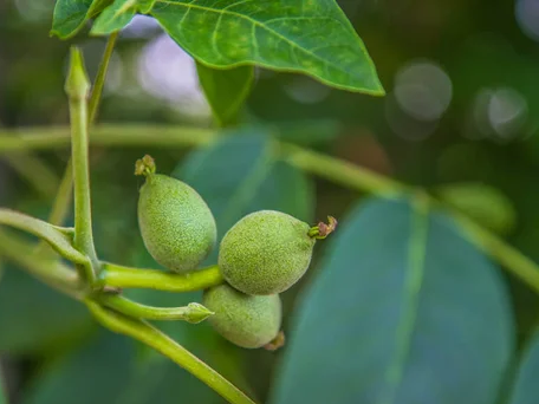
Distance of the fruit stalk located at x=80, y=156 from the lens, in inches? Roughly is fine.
11 inches.

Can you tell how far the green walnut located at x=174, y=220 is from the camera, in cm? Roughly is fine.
27 centimeters.

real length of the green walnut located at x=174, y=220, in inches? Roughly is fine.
1 inch.

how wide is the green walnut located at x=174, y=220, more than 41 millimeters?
No.

